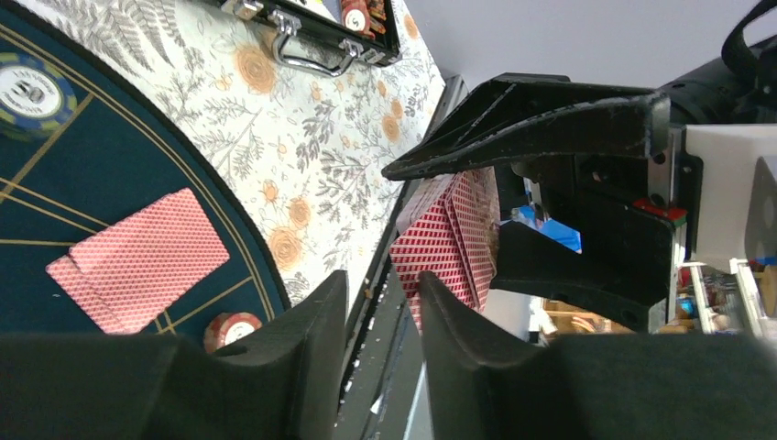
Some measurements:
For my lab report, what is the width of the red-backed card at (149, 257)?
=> ~8.7 cm.
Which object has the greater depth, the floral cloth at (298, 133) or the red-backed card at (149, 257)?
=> The floral cloth.
